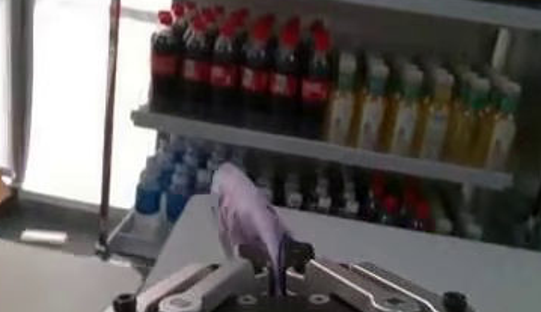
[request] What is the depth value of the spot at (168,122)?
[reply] It's 1157 millimeters away.
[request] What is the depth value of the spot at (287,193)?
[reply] It's 1246 millimeters away.
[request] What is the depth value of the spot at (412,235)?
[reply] It's 643 millimeters away.
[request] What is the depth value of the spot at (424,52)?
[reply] It's 1418 millimeters away.
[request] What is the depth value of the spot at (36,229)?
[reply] It's 1812 millimeters away.
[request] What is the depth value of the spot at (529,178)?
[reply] It's 1094 millimeters away.
